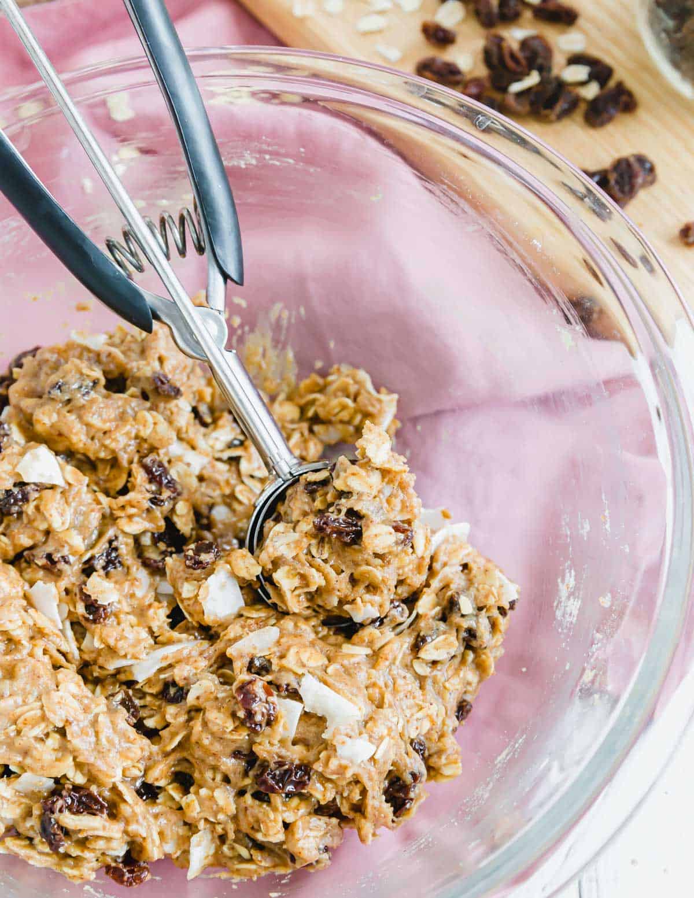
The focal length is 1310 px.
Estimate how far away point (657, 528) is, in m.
0.310
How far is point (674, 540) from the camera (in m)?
0.306
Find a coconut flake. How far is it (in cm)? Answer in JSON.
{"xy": [154, 660], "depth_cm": 30.1}
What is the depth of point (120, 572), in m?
0.312
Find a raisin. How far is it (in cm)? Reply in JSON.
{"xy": [625, 177], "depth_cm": 39.1}
